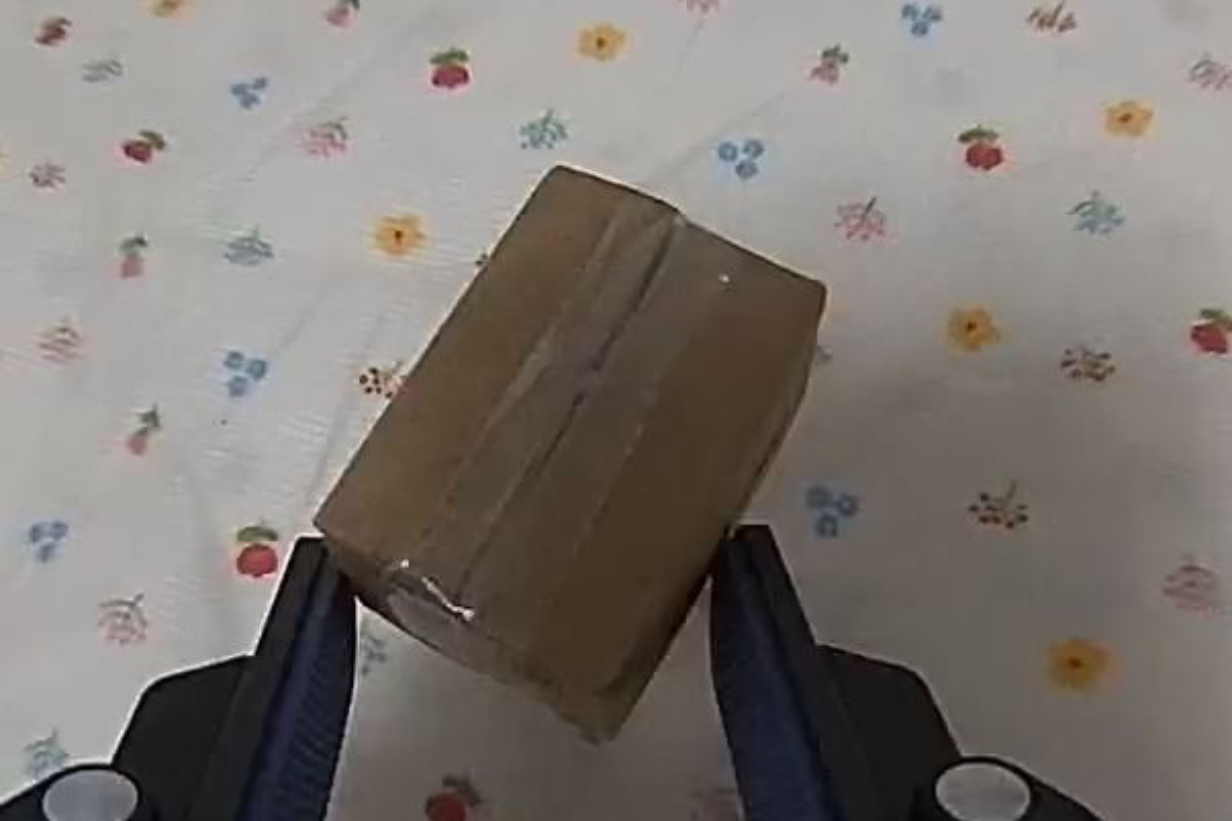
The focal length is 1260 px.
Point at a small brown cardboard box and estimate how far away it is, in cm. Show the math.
Location: (577, 438)
Edges: (420, 352), (731, 526)
Apparent size = sqrt((731 - 420)^2 + (526 - 352)^2) = 356 px
Real size ≈ 3.3 cm
Distance from the camera = focal length * real size / apparent size = 1260 * 3.3 / 356 = 11.7 cm
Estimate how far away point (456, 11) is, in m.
0.220
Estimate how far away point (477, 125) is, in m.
0.207
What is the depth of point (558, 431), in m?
0.114
